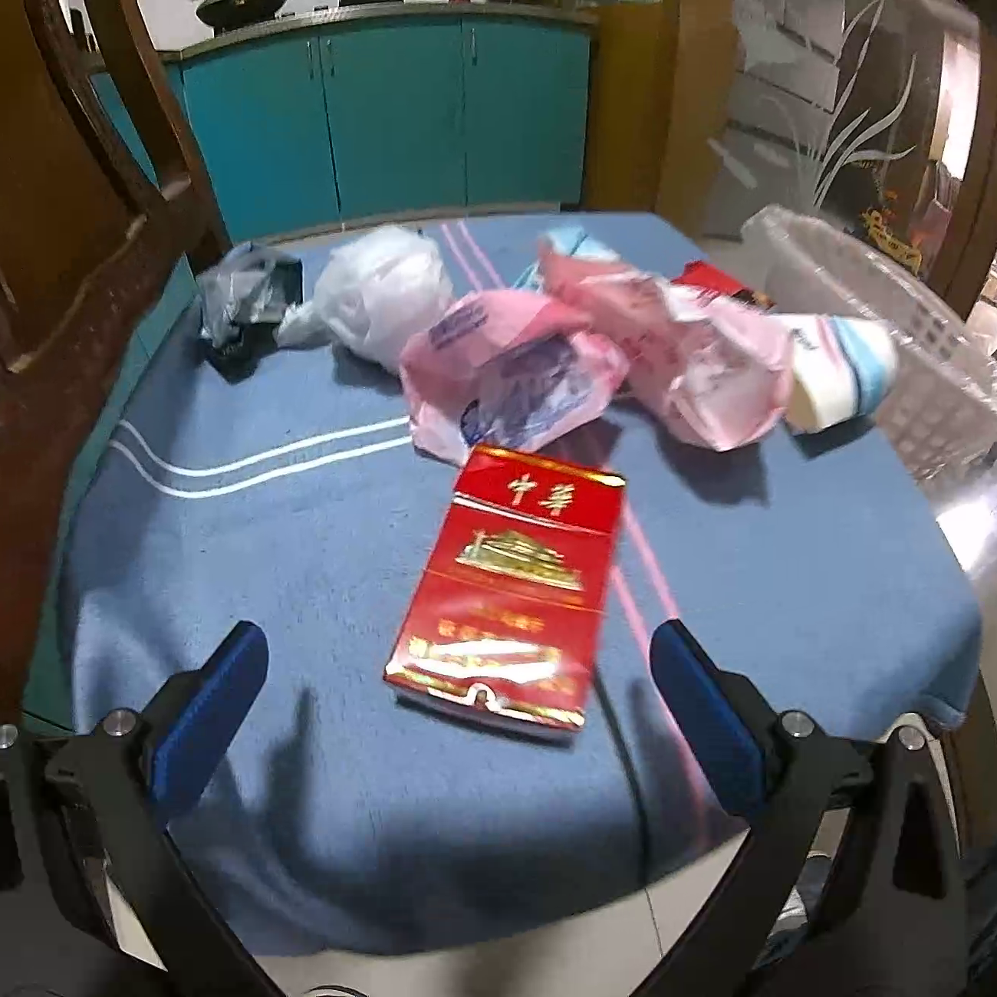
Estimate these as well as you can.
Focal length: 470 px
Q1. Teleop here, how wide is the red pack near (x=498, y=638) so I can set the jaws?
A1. 0.053 meters

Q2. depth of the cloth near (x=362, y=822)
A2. 0.111 meters

